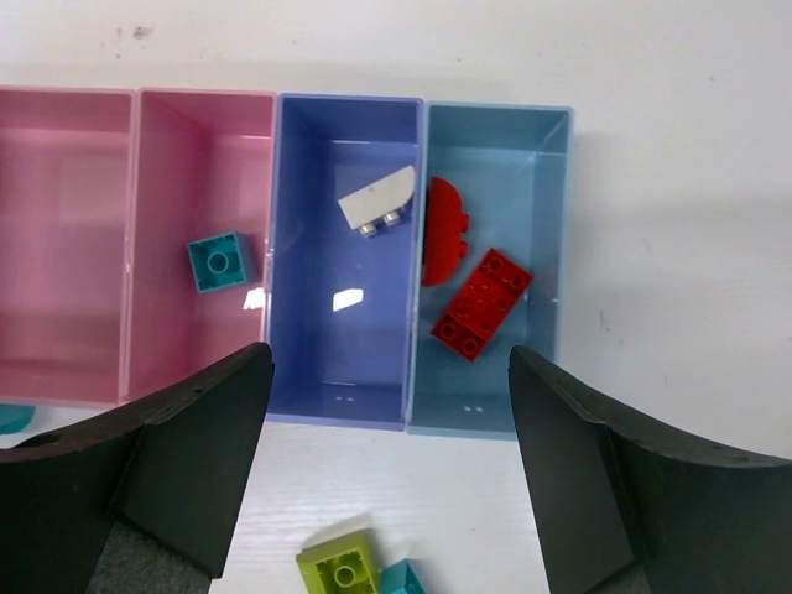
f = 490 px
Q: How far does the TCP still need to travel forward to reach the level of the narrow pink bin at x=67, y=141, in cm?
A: 20.1 cm
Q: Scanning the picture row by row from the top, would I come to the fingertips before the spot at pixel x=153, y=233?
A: no
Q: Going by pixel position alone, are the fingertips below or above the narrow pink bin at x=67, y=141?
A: below
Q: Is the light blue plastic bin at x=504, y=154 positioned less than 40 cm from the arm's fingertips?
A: yes
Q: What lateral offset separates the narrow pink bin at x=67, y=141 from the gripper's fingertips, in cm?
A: left 22.3 cm
